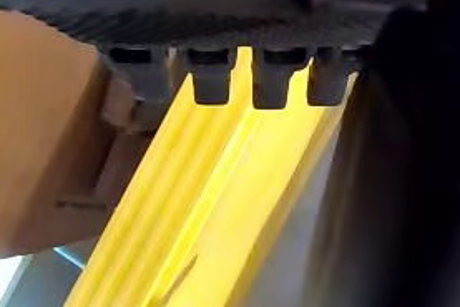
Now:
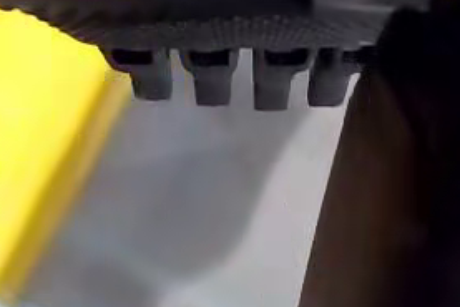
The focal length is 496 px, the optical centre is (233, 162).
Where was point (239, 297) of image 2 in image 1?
out of view
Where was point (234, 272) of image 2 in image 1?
out of view
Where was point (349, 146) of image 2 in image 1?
on the gripper
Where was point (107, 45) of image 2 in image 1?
on the gripper
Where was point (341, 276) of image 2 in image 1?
on the gripper
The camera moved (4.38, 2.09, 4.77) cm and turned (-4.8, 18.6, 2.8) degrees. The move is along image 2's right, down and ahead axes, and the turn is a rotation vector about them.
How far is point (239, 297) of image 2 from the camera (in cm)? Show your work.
Same point in image 1: out of view, so can't triangulate
Estimated depth ≈ 71.1 cm
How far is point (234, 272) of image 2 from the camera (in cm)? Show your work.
Same point in image 1: out of view, so can't triangulate
Estimated depth ≈ 70.9 cm
